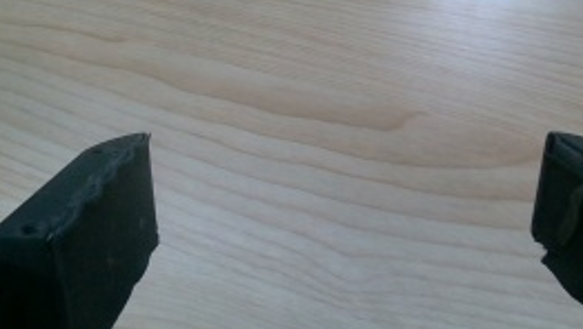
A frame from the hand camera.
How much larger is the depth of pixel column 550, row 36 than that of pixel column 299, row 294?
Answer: Around 5.6 cm
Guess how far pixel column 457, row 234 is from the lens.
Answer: Around 16.6 cm
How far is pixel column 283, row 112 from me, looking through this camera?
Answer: Around 19.5 cm
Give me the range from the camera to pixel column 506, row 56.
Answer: Around 20.7 cm
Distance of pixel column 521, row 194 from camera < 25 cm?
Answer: Yes
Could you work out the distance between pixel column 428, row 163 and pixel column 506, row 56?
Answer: Around 6.9 cm
